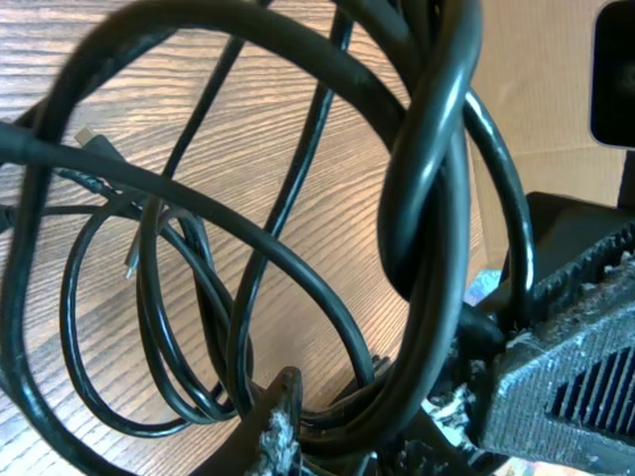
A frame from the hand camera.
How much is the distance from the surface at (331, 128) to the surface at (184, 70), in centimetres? 17.0 cm
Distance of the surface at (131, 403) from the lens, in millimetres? 285 mm
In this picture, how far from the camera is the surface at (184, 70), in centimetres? 31.7 cm
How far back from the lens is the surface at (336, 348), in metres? 0.448 m
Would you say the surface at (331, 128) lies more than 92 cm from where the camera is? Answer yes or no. No
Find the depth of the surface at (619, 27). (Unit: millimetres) 112 mm
